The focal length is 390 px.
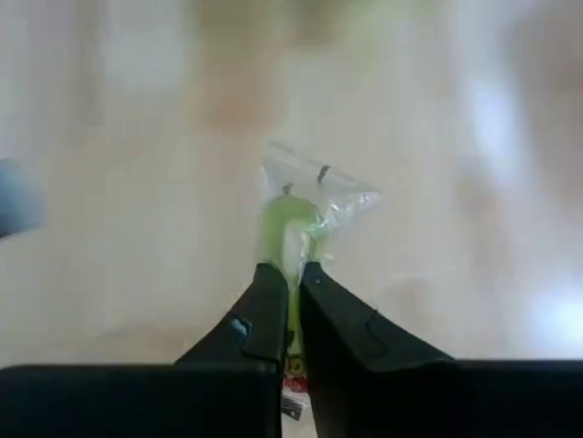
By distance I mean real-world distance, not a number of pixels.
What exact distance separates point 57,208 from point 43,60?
0.073m

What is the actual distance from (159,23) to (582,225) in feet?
0.809

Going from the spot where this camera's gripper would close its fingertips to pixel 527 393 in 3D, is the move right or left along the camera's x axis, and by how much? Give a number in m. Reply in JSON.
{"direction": "right", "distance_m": 0.020}

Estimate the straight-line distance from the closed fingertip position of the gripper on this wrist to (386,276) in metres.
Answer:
0.087

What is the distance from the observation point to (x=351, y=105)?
20.9 cm

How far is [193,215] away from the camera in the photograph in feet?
0.558

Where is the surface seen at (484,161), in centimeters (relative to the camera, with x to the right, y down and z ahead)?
(10.3, -3.1, 22.1)

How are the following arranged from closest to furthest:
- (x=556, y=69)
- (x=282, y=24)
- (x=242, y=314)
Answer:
(x=242, y=314), (x=282, y=24), (x=556, y=69)

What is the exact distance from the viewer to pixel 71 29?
180mm

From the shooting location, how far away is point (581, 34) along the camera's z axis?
273 millimetres

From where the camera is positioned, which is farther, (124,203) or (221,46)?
(221,46)

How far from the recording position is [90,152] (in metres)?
0.166

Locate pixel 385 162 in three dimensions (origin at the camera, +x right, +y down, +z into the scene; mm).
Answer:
(47, -29, 204)

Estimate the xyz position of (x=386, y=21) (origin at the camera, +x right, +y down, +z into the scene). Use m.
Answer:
(0.055, -0.115, 0.234)

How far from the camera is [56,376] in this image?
0.106ft

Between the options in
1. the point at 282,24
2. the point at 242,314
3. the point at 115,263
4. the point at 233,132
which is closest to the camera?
the point at 242,314

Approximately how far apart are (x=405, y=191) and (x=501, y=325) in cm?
7.6

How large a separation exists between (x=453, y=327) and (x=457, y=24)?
0.180 m

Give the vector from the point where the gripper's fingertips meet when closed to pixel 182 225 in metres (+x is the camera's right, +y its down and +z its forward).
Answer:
(-0.048, -0.015, 0.058)

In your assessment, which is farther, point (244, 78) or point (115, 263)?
point (244, 78)

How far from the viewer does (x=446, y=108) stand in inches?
8.85

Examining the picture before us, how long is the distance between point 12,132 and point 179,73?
0.079 metres

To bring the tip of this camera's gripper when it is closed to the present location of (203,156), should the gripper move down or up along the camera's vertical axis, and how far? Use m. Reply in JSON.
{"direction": "up", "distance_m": 0.046}

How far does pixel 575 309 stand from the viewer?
0.207m

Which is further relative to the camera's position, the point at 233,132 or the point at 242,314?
the point at 233,132

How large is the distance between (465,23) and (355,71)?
0.291 ft

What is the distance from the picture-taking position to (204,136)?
0.182m
